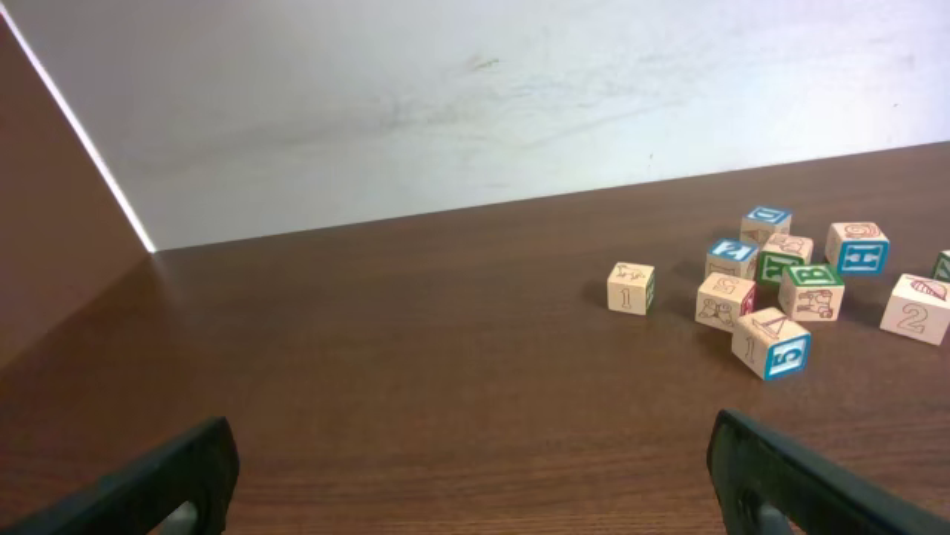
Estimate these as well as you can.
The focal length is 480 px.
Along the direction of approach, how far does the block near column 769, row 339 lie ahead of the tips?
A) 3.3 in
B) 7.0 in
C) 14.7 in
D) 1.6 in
B)
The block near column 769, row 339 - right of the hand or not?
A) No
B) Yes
B)
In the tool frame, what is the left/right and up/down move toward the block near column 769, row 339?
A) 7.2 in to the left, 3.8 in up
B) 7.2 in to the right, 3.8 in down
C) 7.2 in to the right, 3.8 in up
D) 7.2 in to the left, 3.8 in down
B)
